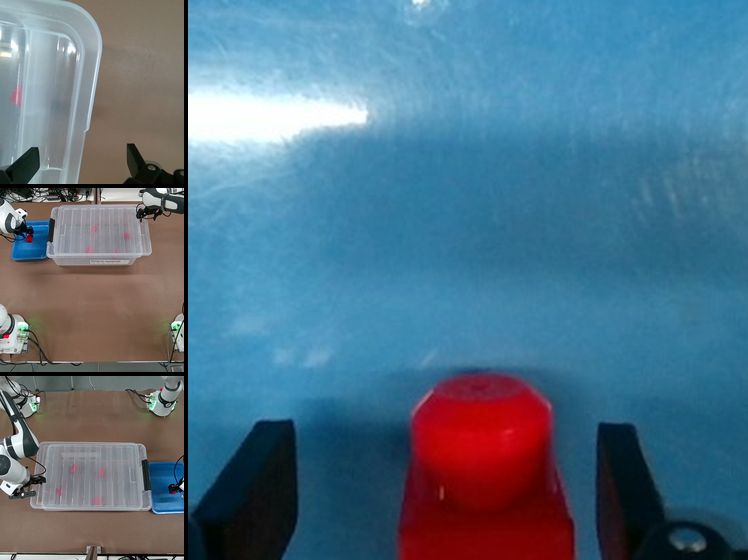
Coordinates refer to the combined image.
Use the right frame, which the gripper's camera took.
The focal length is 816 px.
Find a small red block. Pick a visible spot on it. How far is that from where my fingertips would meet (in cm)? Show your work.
Where the fingertips would meet: at (443, 494), depth ≈ 16.4 cm
Small red block: at (487, 558), depth ≈ 13.8 cm
Forward = object depth − fingertip depth = 13.8 − 16.4 = -2.6 cm
Right of the fingertips ≈ 0.9 cm
Down from the fingertips ≈ 0.1 cm
Total distance = √(forward² + right² + down²) = √((-2.6)² + 0.9² + 0.1²) = 2.8 cm
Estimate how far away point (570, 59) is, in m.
0.167
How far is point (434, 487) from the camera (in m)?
0.147
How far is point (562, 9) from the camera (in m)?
0.167
